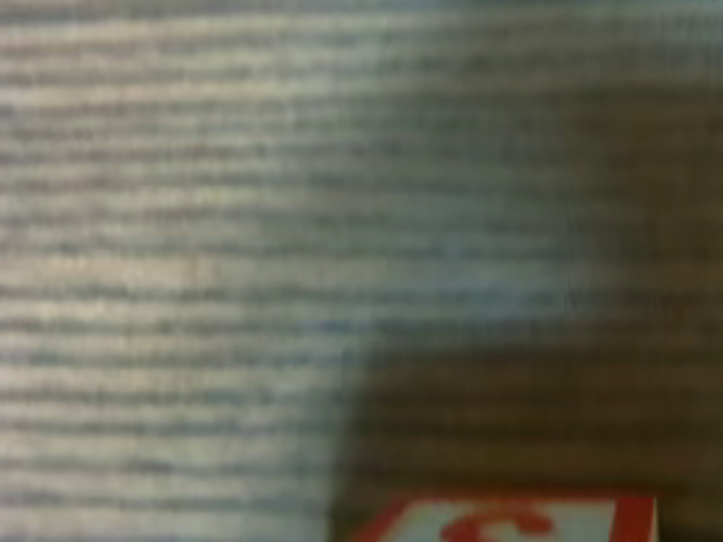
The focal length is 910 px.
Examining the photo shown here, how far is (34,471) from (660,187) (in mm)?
84

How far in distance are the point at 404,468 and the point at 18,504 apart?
0.167ft

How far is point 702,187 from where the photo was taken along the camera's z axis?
9.1 centimetres

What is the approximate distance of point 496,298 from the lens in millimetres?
100

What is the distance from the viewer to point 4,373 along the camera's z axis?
0.122 m

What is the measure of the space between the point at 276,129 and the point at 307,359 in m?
0.027

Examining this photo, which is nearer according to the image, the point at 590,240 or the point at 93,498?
the point at 590,240

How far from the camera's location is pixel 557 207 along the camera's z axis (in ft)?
0.316

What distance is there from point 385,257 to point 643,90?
3.4cm

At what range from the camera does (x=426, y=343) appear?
0.103 meters

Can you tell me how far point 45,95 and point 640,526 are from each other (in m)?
0.084

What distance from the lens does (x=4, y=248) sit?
12.0 centimetres

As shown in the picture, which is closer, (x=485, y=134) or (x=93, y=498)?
(x=485, y=134)

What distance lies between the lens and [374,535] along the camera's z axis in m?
0.092

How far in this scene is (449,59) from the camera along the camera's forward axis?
0.099 m

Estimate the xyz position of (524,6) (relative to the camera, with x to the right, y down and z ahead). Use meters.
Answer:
(0.017, -0.028, 0.095)

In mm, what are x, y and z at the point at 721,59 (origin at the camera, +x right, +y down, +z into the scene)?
(37, -22, 89)

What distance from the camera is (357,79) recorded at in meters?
0.103

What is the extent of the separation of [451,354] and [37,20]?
6.2 cm

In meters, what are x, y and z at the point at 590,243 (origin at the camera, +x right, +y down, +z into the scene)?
(0.025, -0.003, 0.096)
